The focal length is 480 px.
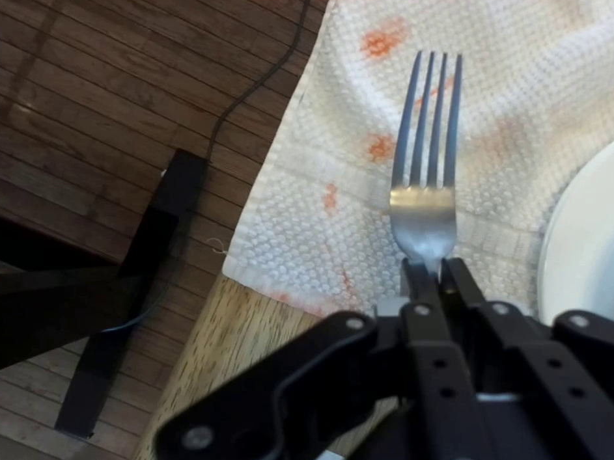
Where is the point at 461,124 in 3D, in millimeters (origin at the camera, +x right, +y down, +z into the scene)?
(80, -54, 240)

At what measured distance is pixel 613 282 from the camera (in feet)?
0.745

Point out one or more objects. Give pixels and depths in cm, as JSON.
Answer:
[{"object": "clasped fork", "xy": [424, 205], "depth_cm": 18.9}]

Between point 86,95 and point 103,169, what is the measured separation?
0.180 m

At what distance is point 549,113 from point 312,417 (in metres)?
0.210

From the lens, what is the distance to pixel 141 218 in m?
1.063

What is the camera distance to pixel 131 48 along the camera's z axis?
1.198 meters

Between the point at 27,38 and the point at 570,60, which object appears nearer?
the point at 570,60

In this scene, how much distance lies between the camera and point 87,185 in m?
1.185

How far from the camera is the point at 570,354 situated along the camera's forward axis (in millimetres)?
96

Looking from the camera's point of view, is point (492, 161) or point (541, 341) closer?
point (541, 341)

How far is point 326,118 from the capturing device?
244 mm

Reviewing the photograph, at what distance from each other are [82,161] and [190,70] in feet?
1.100

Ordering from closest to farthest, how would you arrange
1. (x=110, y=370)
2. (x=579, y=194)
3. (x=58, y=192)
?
(x=579, y=194), (x=110, y=370), (x=58, y=192)

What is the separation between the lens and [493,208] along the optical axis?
0.794ft

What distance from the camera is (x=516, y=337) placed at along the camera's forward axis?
10.8cm

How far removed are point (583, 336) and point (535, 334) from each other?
1.1 cm

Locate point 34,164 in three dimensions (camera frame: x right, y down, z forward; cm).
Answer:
(-63.5, -15.5, 118.6)
